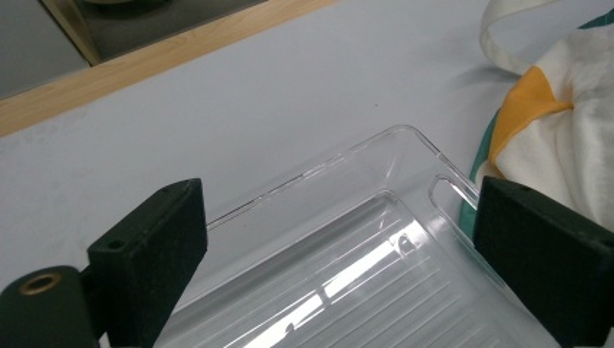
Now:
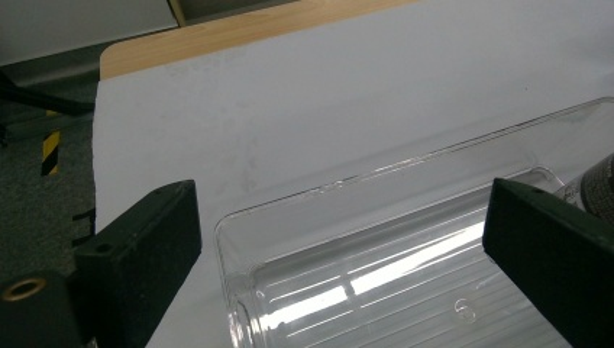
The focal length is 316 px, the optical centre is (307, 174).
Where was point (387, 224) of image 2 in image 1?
[221, 289]
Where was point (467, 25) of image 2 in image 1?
[320, 45]
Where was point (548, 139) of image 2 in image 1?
[393, 158]
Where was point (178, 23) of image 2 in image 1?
[90, 65]
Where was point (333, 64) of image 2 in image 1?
[180, 111]
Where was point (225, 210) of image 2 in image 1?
hidden
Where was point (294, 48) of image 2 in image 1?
[141, 99]
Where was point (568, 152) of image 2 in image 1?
[412, 169]
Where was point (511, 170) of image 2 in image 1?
[355, 199]
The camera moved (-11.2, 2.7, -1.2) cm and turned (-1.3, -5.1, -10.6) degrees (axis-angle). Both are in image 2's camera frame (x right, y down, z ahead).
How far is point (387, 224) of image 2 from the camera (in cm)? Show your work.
Same point in image 1: (221, 289)
Lens distortion: small
With the camera's turn undone = (221, 289) rotated by (1.3, 5.1, 10.6) degrees = (233, 264)
Shift in x = 233 − 387 = -154 px
Pixels from centre = 233 − 307 = -74 px
Depth = (focal length × move right − pixels from centre × move ahead) ÷ shift = (316 × (-11.2) − (-74) × (-1.2)) ÷ (-154) = (-3539.2 − 88.8) ÷ (-154) = -3628 ÷ (-154) = 23.6 cm
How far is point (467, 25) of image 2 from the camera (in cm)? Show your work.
Same point in image 1: (320, 45)
Lens distortion: small
With the camera's turn undone = (320, 45) rotated by (1.3, 5.1, 10.6) degrees = (373, 42)
Shift in x = 373 − 467 = -94 px
Pixels from centre = 373 − 307 = 66 px
Depth = (focal length × move right − pixels from centre × move ahead) ÷ shift = (316 × (-11.2) − 66 × (-1.2)) ÷ (-94) = (-3539.2 − (-79.2)) ÷ (-94) = -3460 ÷ (-94) = 36.8 cm
